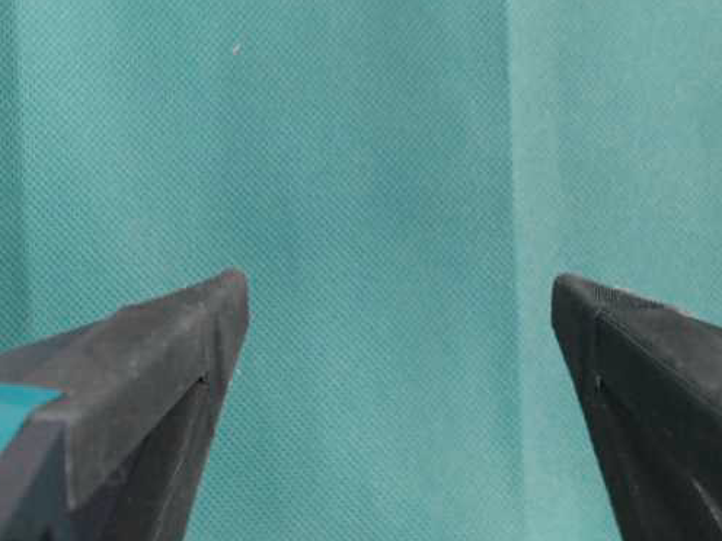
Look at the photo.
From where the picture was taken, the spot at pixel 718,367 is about 11.0 centimetres away.
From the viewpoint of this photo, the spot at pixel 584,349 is 14.9 centimetres away.
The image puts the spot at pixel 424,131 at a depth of 22.6 centimetres.
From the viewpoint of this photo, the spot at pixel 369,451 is 22.6 centimetres away.
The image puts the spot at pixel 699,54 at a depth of 22.9 centimetres.
